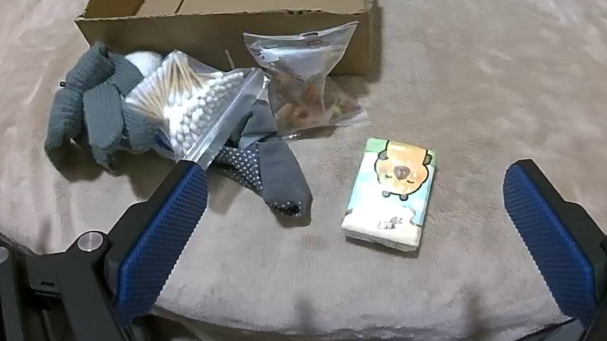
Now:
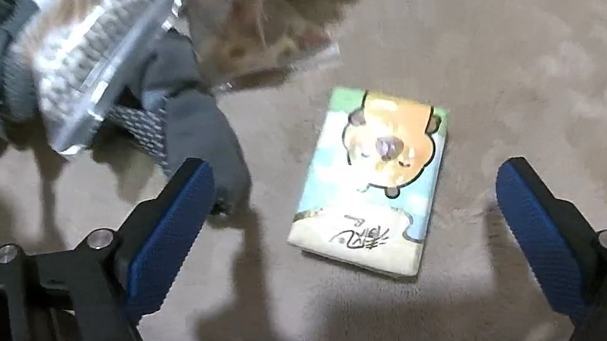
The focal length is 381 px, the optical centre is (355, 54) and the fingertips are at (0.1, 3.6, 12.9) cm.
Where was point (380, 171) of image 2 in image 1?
[397, 185]
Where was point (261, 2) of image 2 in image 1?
[324, 84]
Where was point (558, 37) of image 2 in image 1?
[512, 104]
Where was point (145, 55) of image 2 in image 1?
[245, 114]
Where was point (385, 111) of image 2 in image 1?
[398, 151]
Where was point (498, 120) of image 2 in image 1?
[467, 159]
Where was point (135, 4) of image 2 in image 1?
[235, 79]
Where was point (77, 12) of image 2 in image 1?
[187, 80]
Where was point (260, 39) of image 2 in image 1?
[321, 107]
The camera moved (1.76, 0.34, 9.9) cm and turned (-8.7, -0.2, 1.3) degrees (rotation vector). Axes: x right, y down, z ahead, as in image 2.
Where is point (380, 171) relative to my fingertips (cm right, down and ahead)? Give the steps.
Same point in image 1: (397, 185)
Lens distortion: too large to triangulate
Estimated depth: about 12.7 cm
Right of the camera = (x - centre x) * depth / focal length = (380 - 355) * 12.7 / 381 = 0.8 cm
Down from the camera = (y - centre y) * depth / focal length = (171 - 54) * 12.7 / 381 = 3.9 cm
From the fingertips = (right, down, depth) - fingertips = (0.8, 3.9, 12.7) - (0.1, 3.6, 12.9) = (0.7, 0.3, -0.2) cm
Would closing now pinch that exact spot? yes
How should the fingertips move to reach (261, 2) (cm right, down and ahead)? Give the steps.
Same point in image 1: (324, 84)
Lens distortion: small
With the camera's turn undone = (324, 84) rotated by (8.7, 0.2, -1.3) degrees = (325, 27)
Parallax in x = 325 - 261 = 64 px
Pixels from centre = 325 - 355 = -30 px
Depth = (focal length * move right - pixels from centre * move ahead) / parallax = (381 * 1.76 - (-30) * 9.9) / 64 = (670.56 - (-297)) / 64 = 967.56 / 64 = 15.1 cm
Right of the camera = (x - centre x) * depth / focal length = (261 - 355) * 15.1 / 381 = -3.7 cm
Down from the camera = (y - centre y) * depth / focal length = (2 - 54) * 15.1 / 381 = -2.1 cm
From the fingertips = (right, down, depth) - fingertips = (-3.7, -2.1, 15.1) - (0.1, 3.6, 12.9) = (-3.8, -5.7, 2.2) cm
Would closing now pinch that exact spot? no
